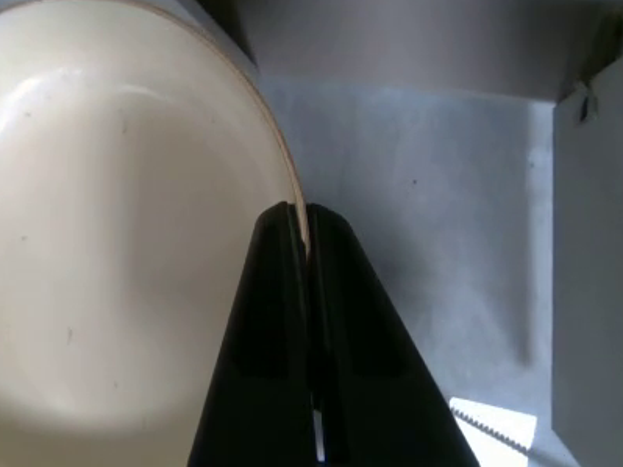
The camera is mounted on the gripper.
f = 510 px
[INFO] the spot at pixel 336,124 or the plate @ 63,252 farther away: the spot at pixel 336,124
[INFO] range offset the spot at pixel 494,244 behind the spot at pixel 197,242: 58 cm
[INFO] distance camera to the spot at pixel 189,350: 16 cm
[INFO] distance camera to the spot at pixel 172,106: 16 cm
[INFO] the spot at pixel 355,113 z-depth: 77 cm
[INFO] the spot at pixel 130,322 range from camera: 16 cm
